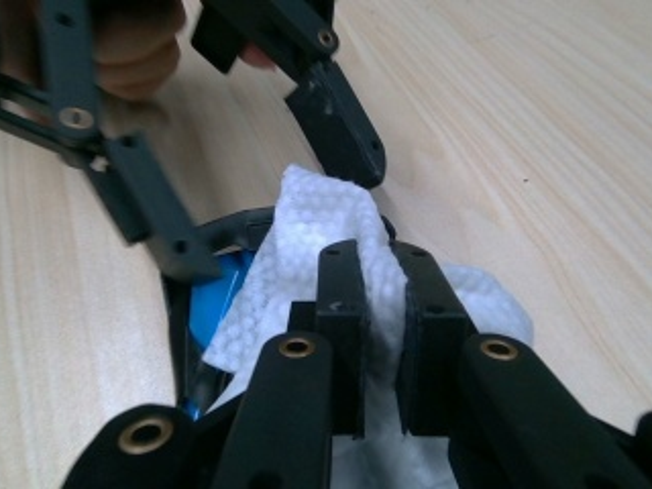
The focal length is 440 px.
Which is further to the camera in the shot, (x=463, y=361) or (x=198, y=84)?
(x=198, y=84)

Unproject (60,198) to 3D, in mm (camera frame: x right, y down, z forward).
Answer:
(-109, -19, 180)

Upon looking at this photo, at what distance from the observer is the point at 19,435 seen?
129mm

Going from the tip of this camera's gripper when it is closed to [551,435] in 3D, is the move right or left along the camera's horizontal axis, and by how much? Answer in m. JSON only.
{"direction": "right", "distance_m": 0.017}

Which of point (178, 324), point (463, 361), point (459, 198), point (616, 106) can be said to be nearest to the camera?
point (463, 361)

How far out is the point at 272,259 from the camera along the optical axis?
0.097m

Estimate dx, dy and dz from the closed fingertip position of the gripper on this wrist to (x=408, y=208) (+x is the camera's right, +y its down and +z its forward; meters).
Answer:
(0.024, -0.021, 0.064)

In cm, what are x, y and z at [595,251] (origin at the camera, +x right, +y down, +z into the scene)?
(10.1, 0.3, 16.4)

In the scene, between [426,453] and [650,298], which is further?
[650,298]

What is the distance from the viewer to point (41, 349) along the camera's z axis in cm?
14.4

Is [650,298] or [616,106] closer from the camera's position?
[650,298]

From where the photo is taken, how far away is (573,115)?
0.680 ft

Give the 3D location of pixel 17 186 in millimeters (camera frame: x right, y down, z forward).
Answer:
(-129, -24, 184)

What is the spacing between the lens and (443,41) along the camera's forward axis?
0.243 meters

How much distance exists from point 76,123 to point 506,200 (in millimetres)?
151

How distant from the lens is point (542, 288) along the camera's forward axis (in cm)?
15.5

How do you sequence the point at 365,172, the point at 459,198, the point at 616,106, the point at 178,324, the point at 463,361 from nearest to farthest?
the point at 463,361
the point at 178,324
the point at 365,172
the point at 459,198
the point at 616,106

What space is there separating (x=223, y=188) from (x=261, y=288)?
0.098 metres

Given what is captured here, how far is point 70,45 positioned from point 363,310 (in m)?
0.092

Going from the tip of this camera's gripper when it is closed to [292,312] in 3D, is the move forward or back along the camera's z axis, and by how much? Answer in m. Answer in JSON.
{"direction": "back", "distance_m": 0.030}

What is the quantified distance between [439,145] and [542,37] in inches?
4.40

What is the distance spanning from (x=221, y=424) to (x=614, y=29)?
0.975 feet

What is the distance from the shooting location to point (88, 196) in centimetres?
18.0

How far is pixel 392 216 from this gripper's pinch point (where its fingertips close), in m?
0.066

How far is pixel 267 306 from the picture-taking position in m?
0.092

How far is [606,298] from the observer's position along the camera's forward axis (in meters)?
0.153

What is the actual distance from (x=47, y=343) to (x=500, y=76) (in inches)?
9.04
